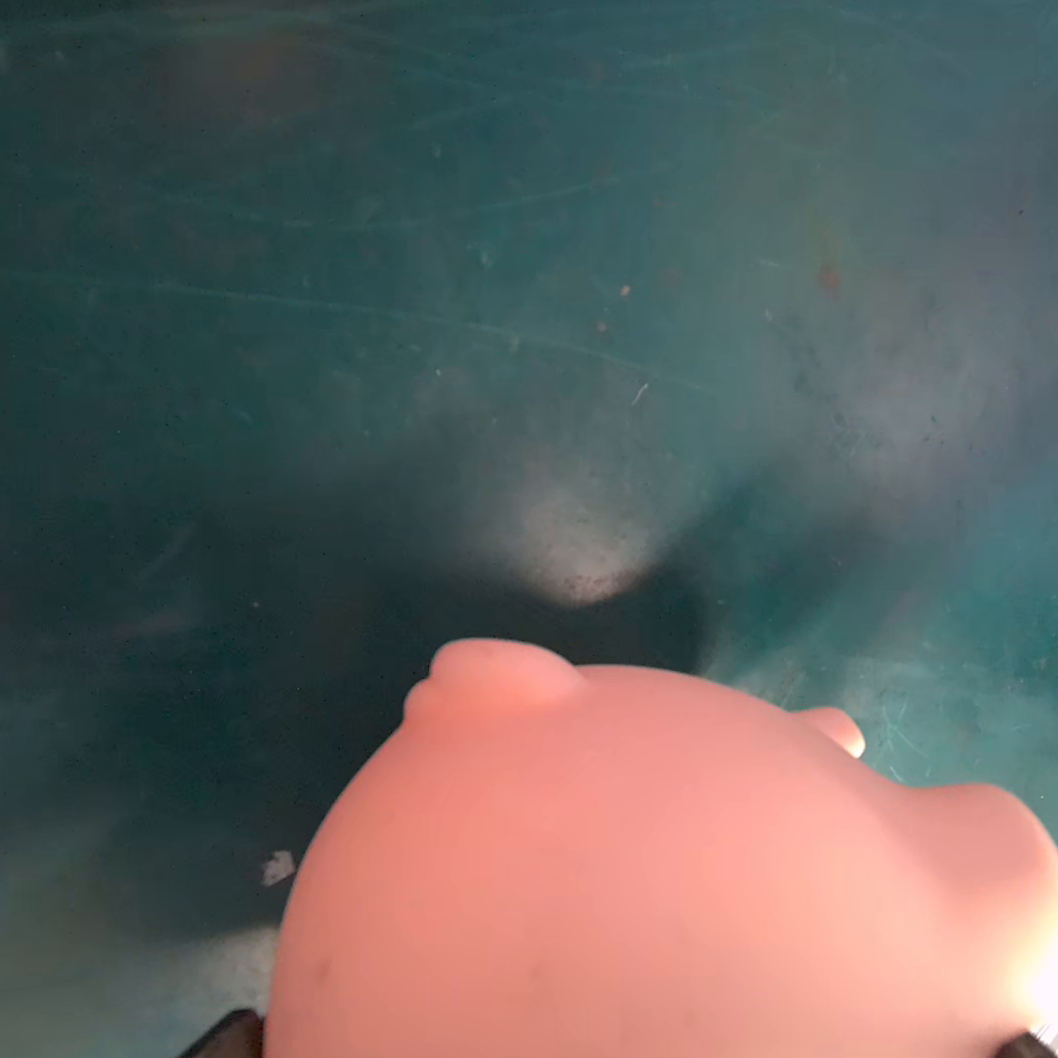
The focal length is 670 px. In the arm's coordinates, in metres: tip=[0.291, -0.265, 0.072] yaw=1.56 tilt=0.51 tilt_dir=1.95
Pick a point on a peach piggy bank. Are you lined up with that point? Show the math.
Peach piggy bank: at (650, 952)
Spot straight below the gripper: (486, 786)
Error right in the image ≈ -0.004 m
Error up in the image ≈ 0.021 m (measured in the arm's xy plane; from this camera angle, the point appears below the landing spot)
Image right, in the arm's axes = (cos(yaw), sin(yaw)) = (cos(1.56), sin(1.56)) = (0.011, 1.000)
Image up, in the arm's axes = (-sin(yaw), cos(yaw)) = (-1.000, 0.011)
Move = error right × image right + error up × image up = -0.004 × (0.011, 1.000) + 0.021 × (-1.000, 0.011) = (-0.021, -0.004) m
New position = tip + move = (0.291, -0.265) + (-0.021, -0.004) = (0.270, -0.269) m
Length of the move = √((-0.021)² + (-0.004)²) = 0.021 m
Lined up (within 0.02 m)? 0.021 ≥ 0.02, so no
